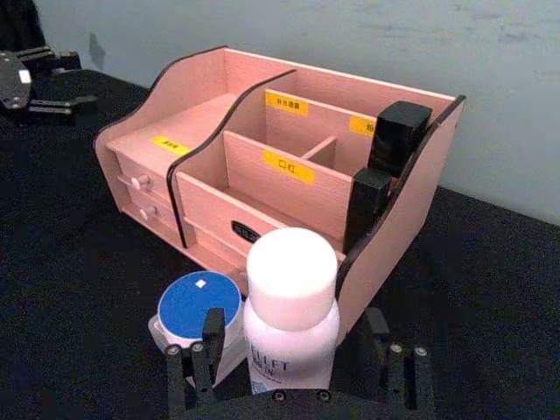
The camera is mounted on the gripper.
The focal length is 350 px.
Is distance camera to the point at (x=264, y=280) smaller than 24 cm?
Yes
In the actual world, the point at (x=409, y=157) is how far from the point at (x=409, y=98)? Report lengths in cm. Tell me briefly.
Around 9.9 cm, point to point.
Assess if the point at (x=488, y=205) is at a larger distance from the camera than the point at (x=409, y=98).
Yes
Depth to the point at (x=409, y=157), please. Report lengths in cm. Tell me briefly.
Roughly 22.6 cm from the viewpoint.
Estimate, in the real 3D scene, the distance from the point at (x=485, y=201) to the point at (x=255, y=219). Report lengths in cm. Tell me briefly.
Approximately 29.2 cm.
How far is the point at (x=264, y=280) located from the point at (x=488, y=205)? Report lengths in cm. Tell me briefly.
I get 35.5 cm.
